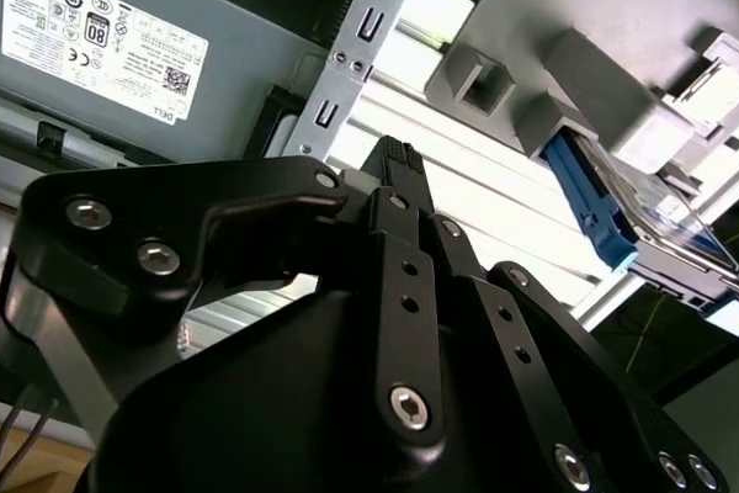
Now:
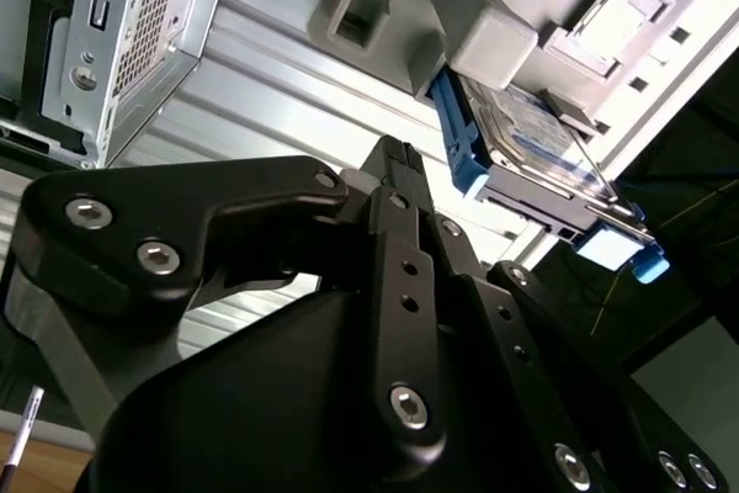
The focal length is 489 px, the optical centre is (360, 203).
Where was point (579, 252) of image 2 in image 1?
[707, 317]
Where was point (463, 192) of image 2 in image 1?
[612, 267]
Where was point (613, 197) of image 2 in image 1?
[737, 266]
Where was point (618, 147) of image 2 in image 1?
[710, 200]
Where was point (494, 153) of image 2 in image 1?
[637, 228]
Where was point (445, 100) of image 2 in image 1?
[565, 164]
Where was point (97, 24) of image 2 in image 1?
[323, 122]
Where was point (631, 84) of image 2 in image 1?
[726, 143]
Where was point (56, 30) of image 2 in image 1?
[281, 125]
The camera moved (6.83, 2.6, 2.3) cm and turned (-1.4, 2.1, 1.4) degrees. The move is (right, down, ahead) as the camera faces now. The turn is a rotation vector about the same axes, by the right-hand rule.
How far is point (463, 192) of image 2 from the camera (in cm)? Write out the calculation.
In image 1: (612, 267)
Lens distortion: small
With the camera's turn undone = (612, 267) rotated by (1.4, -2.1, -1.4) degrees = (590, 248)
Disparity in x = 590 - 463 = 127 px
Pixels from centre = 590 - 360 = 230 px
Depth = (focal length * move right - pixels from centre * move ahead) / disparity = (489 * 6.83 - 230 * 2.3) / 127 = (3339.87 - 529) / 127 = 2810.87 / 127 = 22.1 cm
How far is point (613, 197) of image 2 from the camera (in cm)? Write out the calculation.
In image 1: (737, 266)
Lens distortion: small
With the camera's turn undone = (737, 266) rotated by (1.4, -2.1, -1.4) degrees = (710, 244)
Disparity in x = 710 - 613 = 97 px
Pixels from centre = 710 - 360 = 350 px
Depth = (focal length * move right - pixels from centre * move ahead) / disparity = (489 * 6.83 - 350 * 2.3) / 97 = (3339.87 - 805) / 97 = 2534.87 / 97 = 26.1 cm
